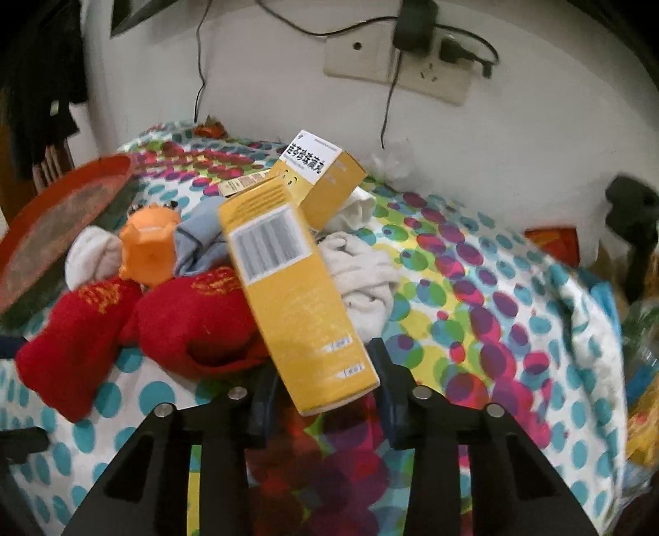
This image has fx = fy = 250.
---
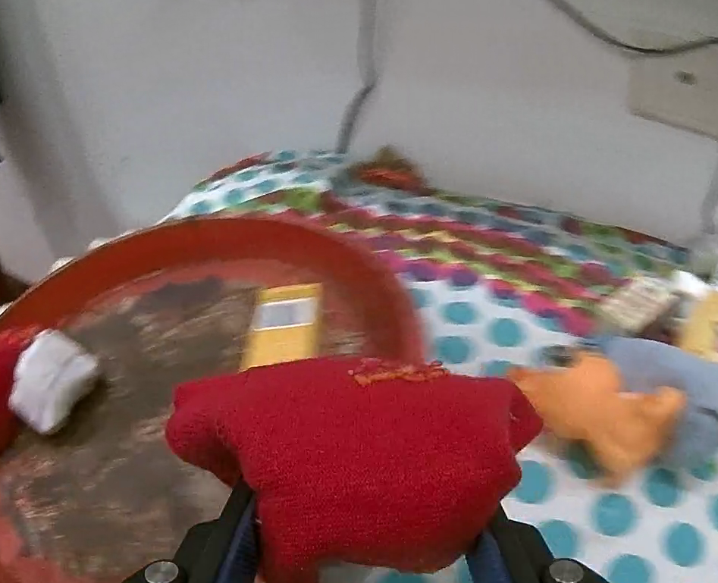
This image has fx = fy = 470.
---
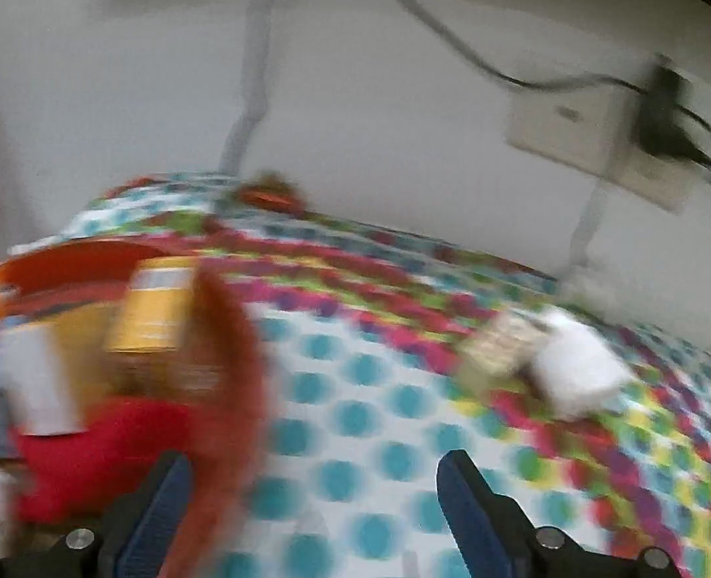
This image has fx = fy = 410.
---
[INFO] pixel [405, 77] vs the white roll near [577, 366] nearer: the white roll near [577, 366]
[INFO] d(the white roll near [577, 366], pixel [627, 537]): 11 centimetres
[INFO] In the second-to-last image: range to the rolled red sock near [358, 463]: 9 centimetres
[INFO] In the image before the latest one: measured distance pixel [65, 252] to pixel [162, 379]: 105 centimetres
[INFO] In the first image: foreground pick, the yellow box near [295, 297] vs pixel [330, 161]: the yellow box near [295, 297]
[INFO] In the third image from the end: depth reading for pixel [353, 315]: 13 centimetres
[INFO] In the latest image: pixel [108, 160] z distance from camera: 50 centimetres
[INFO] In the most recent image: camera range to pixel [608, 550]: 16 centimetres
